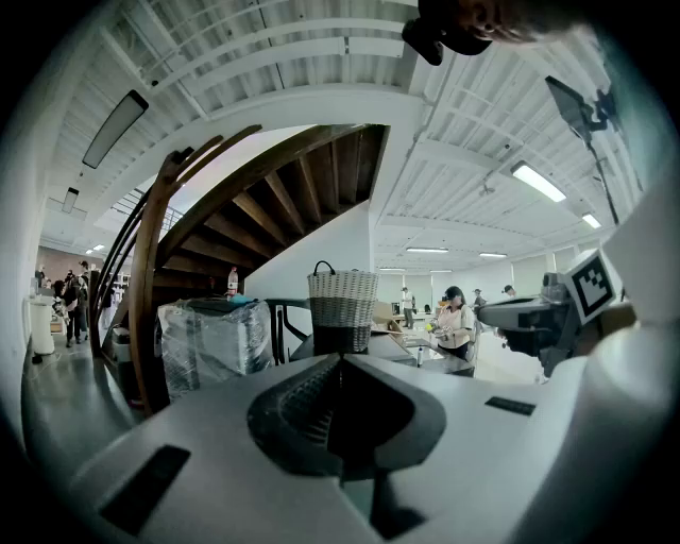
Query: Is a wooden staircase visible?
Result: Yes
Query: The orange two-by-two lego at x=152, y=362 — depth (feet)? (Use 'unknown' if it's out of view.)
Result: unknown
